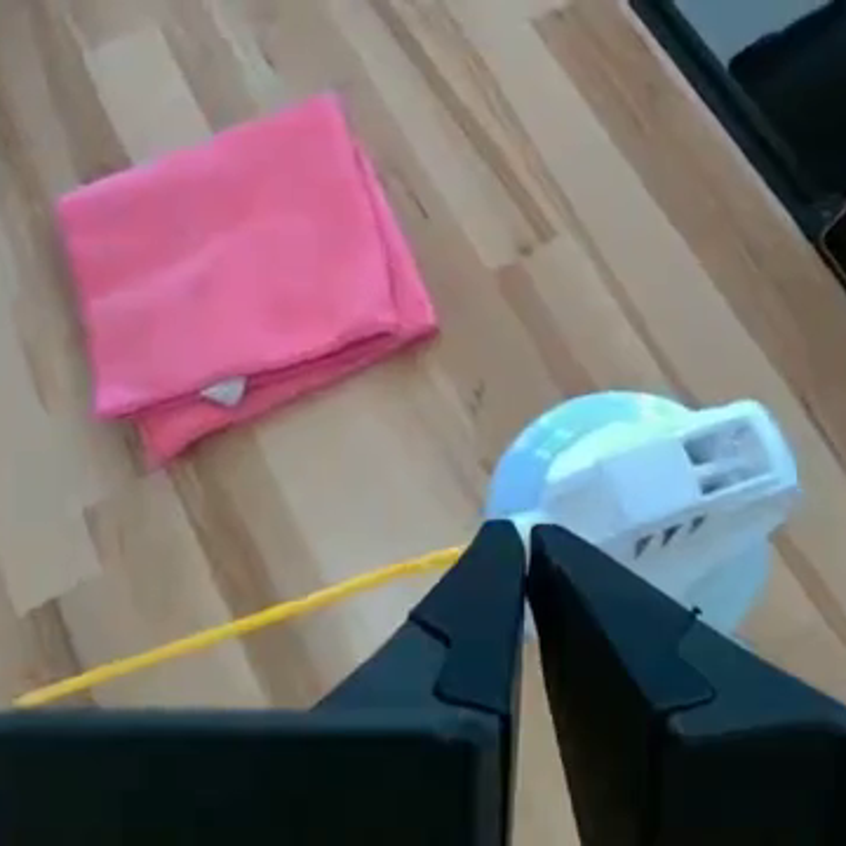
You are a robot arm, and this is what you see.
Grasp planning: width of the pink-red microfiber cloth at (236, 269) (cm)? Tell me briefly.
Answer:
Somewhere near 16.1 cm.
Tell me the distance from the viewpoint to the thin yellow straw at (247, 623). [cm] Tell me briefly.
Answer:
Its depth is about 32.9 cm.
